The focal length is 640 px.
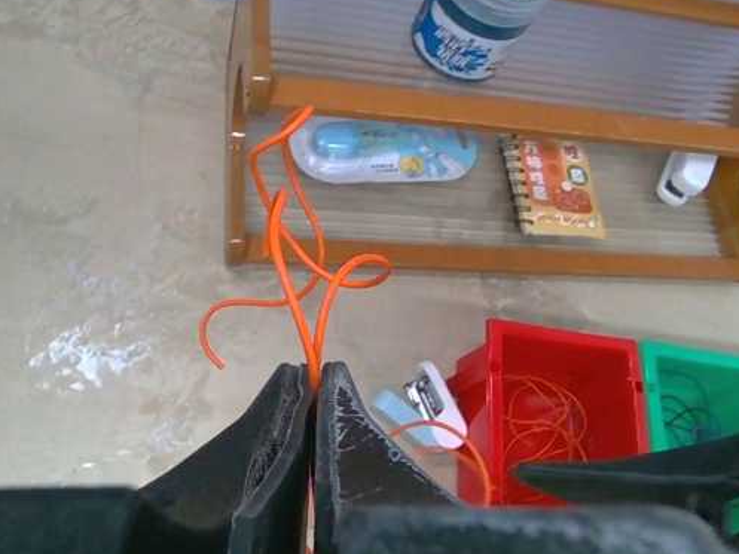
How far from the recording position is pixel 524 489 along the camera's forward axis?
0.47 m

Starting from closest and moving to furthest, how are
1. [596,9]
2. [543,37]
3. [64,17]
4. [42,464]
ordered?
[42,464]
[543,37]
[596,9]
[64,17]

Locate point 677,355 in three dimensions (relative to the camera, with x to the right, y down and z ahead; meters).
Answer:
(0.226, 0.058, 0.475)

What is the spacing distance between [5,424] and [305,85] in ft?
0.95

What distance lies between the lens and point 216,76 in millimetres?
545

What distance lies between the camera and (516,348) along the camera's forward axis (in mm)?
462

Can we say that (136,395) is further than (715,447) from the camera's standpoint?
Yes

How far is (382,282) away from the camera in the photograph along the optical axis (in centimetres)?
51.8

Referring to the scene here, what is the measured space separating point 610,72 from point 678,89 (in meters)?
0.06

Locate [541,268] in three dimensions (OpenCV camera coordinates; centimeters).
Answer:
(14.4, -0.8, 54.0)

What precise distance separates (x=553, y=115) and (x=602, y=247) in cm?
20.9

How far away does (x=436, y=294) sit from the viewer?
52.8 centimetres

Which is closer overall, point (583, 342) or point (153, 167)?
point (583, 342)

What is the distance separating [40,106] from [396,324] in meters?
0.33

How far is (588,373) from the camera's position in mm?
496

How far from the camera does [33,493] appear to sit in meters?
0.03

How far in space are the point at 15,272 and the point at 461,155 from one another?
366 mm

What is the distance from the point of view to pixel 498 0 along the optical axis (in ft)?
1.16

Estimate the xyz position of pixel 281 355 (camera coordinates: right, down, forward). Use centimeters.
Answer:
(-6.5, 5.8, 47.3)

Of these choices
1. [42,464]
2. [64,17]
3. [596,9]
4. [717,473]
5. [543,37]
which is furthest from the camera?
[64,17]

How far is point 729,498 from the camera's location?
0.27m

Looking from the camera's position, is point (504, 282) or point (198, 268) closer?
point (198, 268)

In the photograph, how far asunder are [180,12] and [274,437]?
55.4cm
